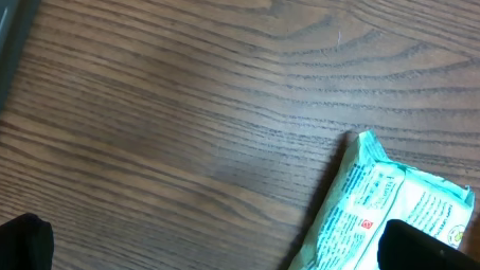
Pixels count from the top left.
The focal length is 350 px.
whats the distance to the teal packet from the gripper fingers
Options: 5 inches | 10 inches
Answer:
5 inches
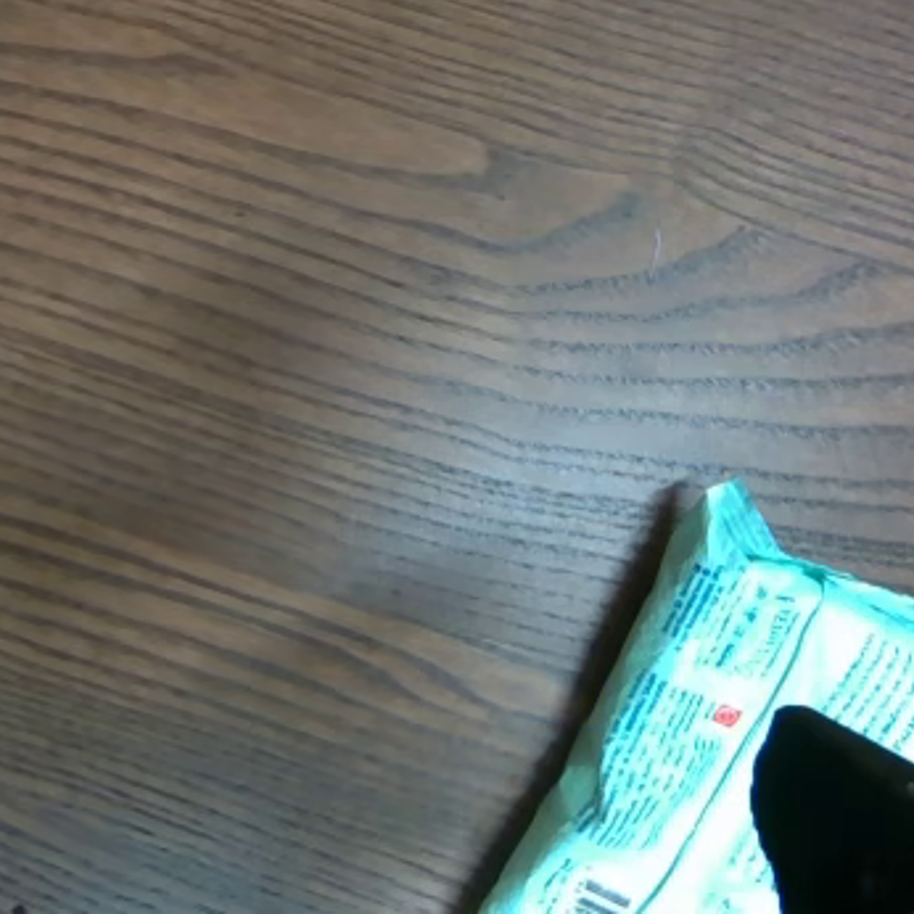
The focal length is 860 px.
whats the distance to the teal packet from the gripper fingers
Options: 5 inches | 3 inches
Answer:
5 inches
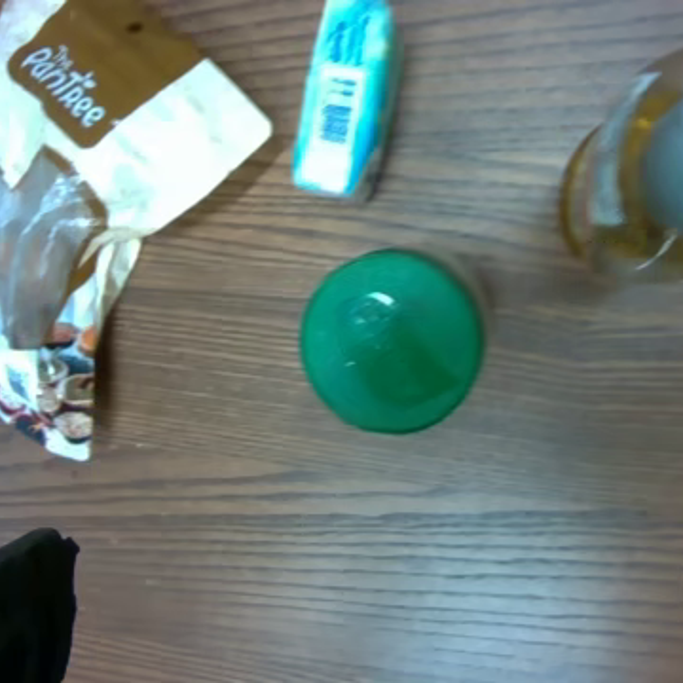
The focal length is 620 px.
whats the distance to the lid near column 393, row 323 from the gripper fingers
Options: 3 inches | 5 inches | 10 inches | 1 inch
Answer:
5 inches
